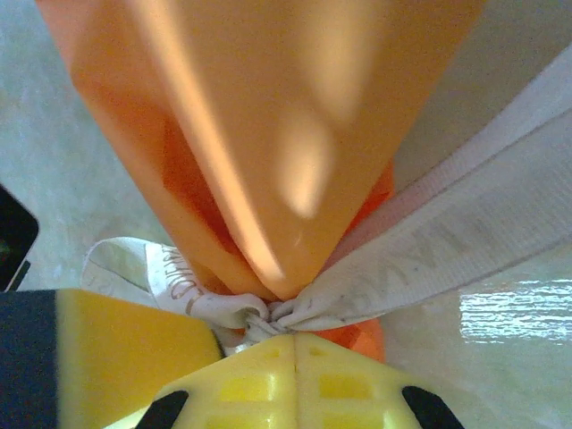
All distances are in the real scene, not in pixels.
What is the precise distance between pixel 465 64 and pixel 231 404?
0.340 ft

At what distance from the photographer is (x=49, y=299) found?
7.6 centimetres

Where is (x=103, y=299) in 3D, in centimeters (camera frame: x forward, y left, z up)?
(8.1, 4.3, -2.0)

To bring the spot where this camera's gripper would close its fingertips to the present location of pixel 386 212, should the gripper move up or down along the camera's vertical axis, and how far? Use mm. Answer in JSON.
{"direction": "up", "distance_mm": 37}

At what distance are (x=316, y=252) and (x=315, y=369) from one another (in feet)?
0.101

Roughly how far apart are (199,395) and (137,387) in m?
0.024

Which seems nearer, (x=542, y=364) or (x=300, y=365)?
(x=300, y=365)

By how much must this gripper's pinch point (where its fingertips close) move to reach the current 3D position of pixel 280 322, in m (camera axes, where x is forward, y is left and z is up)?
(0.002, 0.004, 0.007)

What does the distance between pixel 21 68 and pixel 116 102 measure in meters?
0.204

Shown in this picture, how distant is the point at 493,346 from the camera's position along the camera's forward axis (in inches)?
4.65

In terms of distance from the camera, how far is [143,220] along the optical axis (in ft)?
0.692

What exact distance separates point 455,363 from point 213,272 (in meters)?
0.095

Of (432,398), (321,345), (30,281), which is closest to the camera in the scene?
(432,398)

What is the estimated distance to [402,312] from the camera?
0.134 metres

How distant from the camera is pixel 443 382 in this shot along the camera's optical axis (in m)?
0.133

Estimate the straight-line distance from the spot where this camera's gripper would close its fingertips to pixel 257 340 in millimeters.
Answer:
15

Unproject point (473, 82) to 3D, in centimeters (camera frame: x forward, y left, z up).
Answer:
(9.8, -5.2, 3.8)

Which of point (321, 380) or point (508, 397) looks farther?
point (508, 397)

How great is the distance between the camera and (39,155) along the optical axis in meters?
0.260

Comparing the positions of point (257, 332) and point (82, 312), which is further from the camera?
point (257, 332)

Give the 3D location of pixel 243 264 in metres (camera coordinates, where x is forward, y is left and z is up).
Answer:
(0.105, 0.014, -0.015)

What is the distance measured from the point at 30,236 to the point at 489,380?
0.195 m

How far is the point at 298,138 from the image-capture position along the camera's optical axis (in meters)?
0.083

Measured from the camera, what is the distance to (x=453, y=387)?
132 mm

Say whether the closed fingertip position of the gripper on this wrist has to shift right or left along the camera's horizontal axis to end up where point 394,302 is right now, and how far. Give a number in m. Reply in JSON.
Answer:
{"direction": "right", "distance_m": 0.024}

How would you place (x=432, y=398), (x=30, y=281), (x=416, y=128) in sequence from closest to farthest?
(x=432, y=398) < (x=416, y=128) < (x=30, y=281)

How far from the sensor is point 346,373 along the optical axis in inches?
2.81
